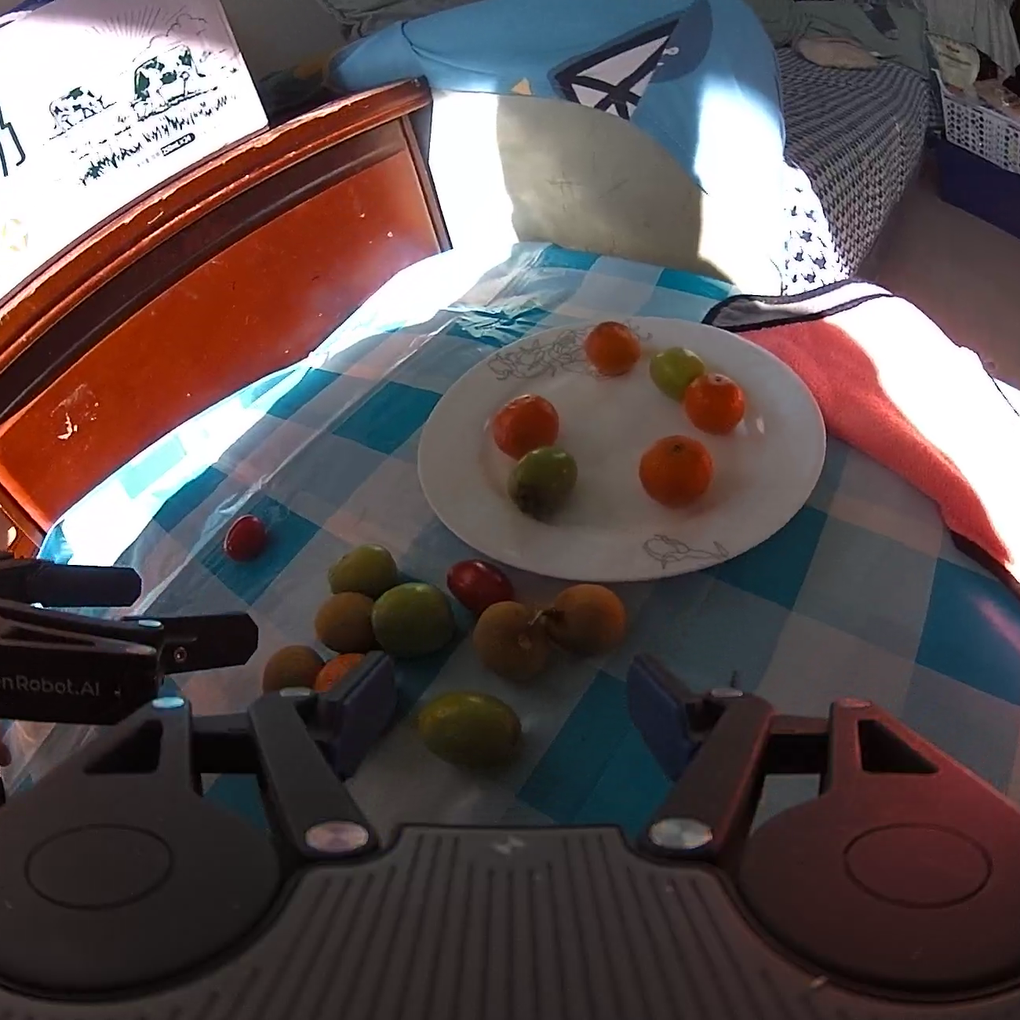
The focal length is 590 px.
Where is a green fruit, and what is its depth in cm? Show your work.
Position in the image: (471, 728)
Endpoints: (415, 719), (521, 741)
Size in the image = √((521 - 415)² + (741 - 719)²) = 108 px
Physical size ≈ 3.7 cm
Distance from the camera = focal length · physical size / size in the image = 590 · 3.7 / 108 = 20.2 cm
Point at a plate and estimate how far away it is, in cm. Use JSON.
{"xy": [783, 479], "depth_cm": 23.6}
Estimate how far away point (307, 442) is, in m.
0.349
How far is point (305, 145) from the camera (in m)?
0.349
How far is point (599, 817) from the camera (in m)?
0.178
